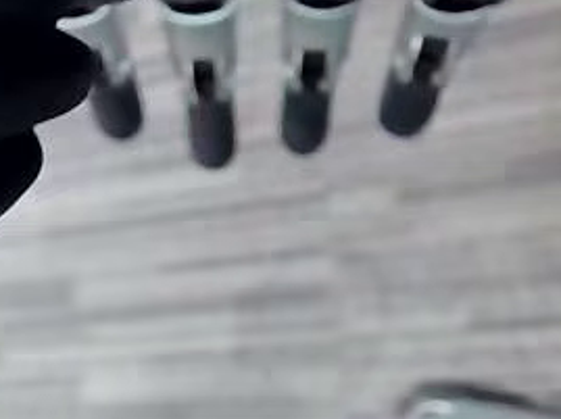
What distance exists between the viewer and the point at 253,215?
0.61m

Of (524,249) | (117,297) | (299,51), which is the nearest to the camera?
(299,51)

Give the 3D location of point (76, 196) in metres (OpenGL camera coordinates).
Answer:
(-0.222, 0.013, -0.677)

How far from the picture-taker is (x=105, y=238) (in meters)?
0.66

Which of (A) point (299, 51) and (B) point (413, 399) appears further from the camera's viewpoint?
(B) point (413, 399)

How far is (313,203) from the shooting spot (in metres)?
0.59

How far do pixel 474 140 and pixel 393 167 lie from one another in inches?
2.85

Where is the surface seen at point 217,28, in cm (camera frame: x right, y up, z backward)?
(-1.6, 4.6, -15.8)

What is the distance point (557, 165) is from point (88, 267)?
0.46 m

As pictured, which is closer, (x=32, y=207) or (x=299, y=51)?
(x=299, y=51)

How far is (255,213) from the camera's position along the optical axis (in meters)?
0.61

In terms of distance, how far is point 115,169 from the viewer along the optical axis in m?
0.67

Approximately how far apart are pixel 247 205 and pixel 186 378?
0.18m

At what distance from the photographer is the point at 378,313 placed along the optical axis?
0.56 metres

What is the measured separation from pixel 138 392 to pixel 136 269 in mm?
122

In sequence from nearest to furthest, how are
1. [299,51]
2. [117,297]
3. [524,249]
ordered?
[299,51] → [524,249] → [117,297]

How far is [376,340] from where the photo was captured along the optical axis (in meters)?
0.55

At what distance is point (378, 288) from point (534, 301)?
0.414 feet

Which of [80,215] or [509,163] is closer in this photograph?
[509,163]

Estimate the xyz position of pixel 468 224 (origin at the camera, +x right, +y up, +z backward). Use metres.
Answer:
(0.160, -0.013, -0.545)

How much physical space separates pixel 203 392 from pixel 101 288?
0.16 metres

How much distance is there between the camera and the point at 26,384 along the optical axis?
0.66m

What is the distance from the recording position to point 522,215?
0.53m
